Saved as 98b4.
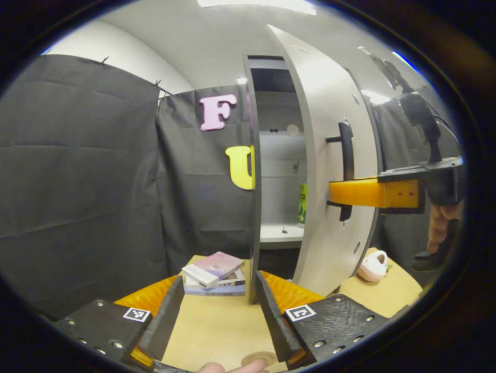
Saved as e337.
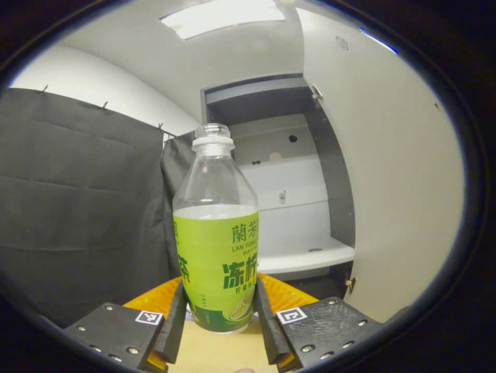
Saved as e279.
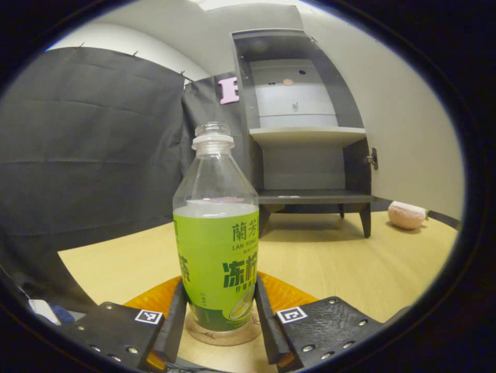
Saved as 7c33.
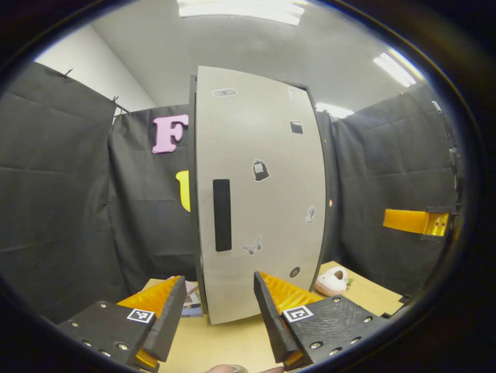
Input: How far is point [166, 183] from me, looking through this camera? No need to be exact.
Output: 77 cm
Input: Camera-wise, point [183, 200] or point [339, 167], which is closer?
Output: point [183, 200]
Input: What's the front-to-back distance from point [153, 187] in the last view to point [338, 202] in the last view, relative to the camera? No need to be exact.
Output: 13 cm
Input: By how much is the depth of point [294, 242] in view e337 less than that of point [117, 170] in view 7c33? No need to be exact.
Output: 29 cm
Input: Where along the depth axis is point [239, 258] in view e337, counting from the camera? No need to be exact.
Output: 9 cm
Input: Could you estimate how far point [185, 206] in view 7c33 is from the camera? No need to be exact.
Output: 78 cm
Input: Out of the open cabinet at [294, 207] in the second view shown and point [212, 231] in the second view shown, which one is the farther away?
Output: the open cabinet at [294, 207] in the second view shown
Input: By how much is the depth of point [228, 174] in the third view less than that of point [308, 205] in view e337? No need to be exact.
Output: 32 cm
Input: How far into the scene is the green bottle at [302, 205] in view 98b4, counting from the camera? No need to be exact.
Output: 54 cm
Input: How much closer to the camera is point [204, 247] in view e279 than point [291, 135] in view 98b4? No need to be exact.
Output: 62 cm
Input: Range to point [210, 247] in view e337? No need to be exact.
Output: 8 cm
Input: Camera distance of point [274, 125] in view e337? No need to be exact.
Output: 49 cm
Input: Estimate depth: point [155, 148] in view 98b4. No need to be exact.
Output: 100 cm
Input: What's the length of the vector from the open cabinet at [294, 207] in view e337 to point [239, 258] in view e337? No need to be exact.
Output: 36 cm
